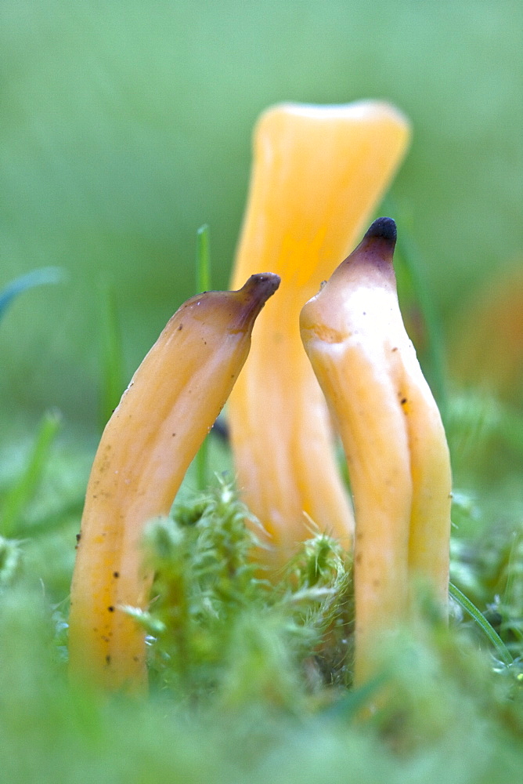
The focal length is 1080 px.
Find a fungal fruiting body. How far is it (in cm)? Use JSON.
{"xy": [381, 437], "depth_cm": 9.3}
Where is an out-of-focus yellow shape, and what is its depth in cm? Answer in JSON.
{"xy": [304, 252], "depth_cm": 12.5}
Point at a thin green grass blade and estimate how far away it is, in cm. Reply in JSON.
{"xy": [203, 287], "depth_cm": 11.8}
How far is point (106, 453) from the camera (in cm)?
9.8
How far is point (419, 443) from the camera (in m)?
0.094
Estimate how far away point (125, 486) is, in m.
0.097
